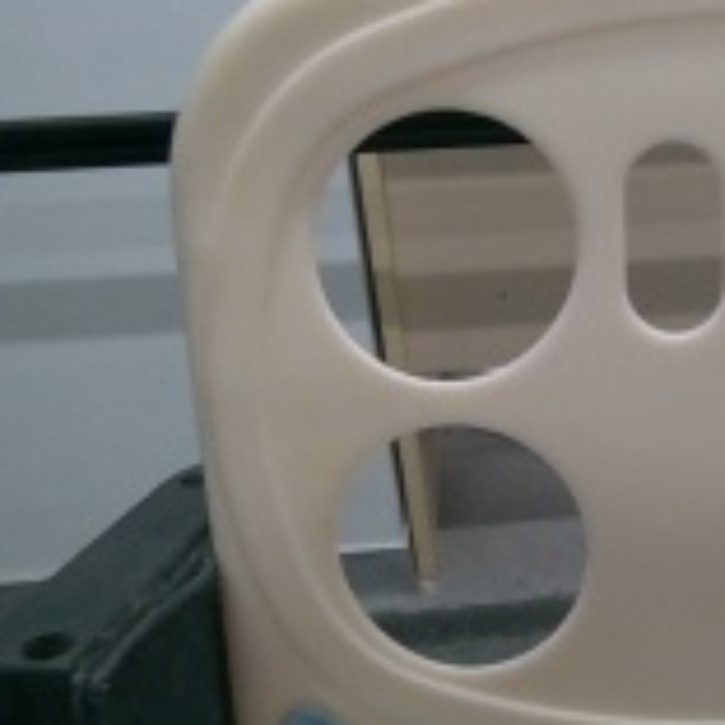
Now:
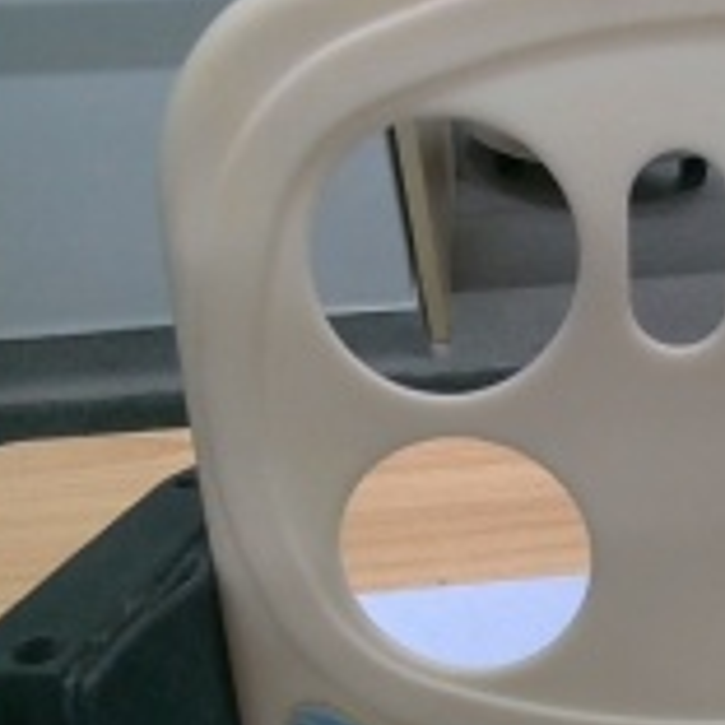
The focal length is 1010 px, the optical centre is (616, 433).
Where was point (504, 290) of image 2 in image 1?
[489, 526]
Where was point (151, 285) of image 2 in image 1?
hidden
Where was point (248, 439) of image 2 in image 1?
moved
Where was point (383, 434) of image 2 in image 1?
moved
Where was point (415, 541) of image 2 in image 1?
out of view
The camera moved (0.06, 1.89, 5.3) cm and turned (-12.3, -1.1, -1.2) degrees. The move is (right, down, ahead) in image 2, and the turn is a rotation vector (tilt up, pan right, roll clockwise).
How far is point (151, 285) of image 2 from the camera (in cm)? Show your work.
In image 1: hidden, so can't triangulate
Depth ≈ 129.1 cm
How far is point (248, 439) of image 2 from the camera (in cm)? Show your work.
In image 1: it moved, so can't triangulate
Depth ≈ 7.2 cm
